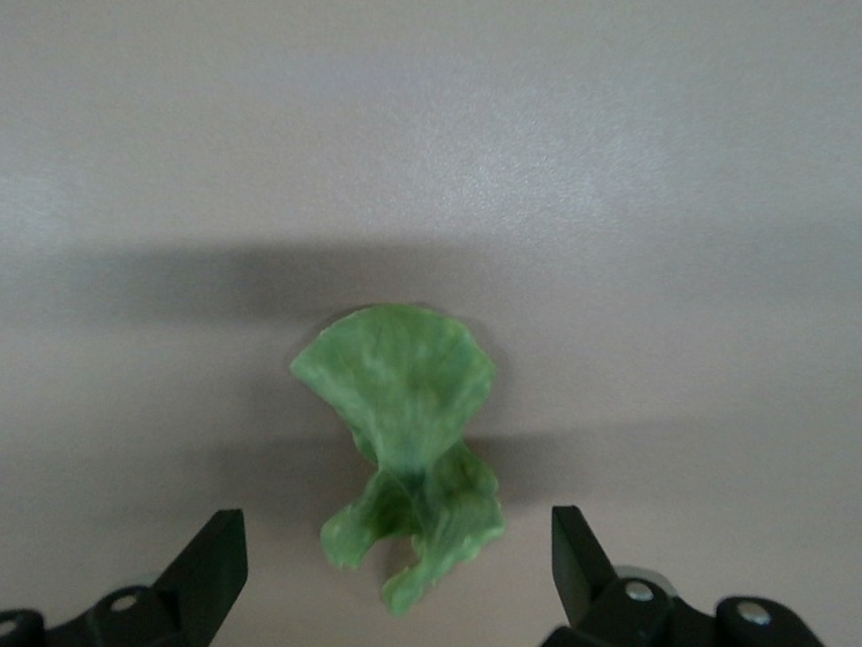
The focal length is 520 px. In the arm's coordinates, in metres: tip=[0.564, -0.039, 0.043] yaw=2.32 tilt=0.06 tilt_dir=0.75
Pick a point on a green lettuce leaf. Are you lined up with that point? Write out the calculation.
Green lettuce leaf: at (402, 371)
Going straight down, the gripper lands at: (405, 461)
Error right in the image ≈ -0.001 m
Error up in the image ≈ 0.036 m
Image right, in the arm's axes = (cos(yaw), sin(yaw)) = (cos(2.32), sin(2.32)) = (-0.681, 0.732)
Image up, in the arm's axes = (-sin(yaw), cos(yaw)) = (-0.732, -0.681)
Move = error right × image right + error up × image up = -0.001 × (-0.681, 0.732) + 0.036 × (-0.732, -0.681) = (-0.026, -0.025) m
New position = tip + move = (0.564, -0.039) + (-0.026, -0.025) = (0.538, -0.064) m
Distance to move = √((-0.026)² + (-0.025)²) = 0.036 m
Lined up (within 0.02 m)? 0.036 ≥ 0.02, so no
